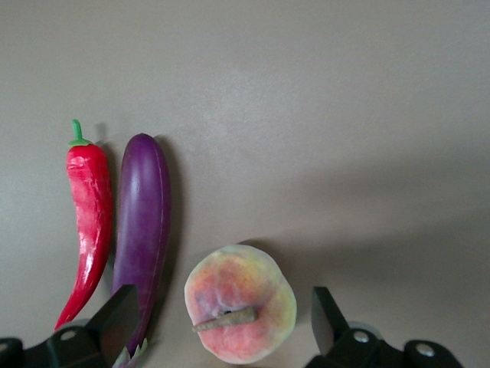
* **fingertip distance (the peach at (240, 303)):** 2.6cm.
